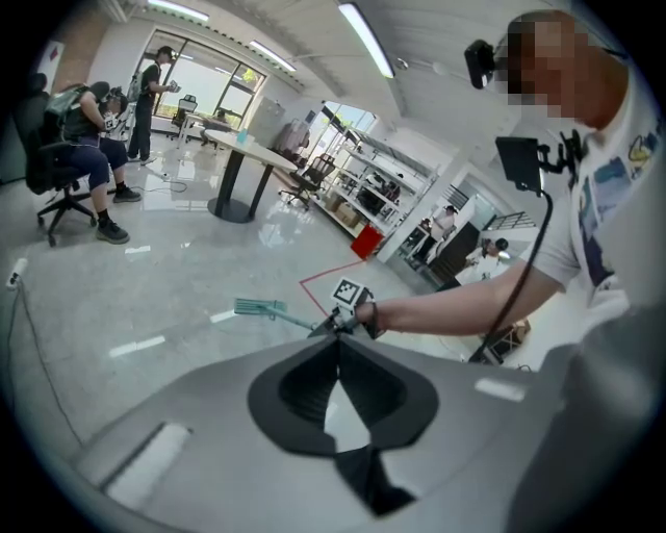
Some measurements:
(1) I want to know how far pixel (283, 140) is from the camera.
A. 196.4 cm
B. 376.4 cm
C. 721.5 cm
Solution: B
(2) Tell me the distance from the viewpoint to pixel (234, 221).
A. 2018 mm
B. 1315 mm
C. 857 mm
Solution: B
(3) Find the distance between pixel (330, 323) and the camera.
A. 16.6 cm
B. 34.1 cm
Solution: B
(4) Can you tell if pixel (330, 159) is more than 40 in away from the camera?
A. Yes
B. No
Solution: A
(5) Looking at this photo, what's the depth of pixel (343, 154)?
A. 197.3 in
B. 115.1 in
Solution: B
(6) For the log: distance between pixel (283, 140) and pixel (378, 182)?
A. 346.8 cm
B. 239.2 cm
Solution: A
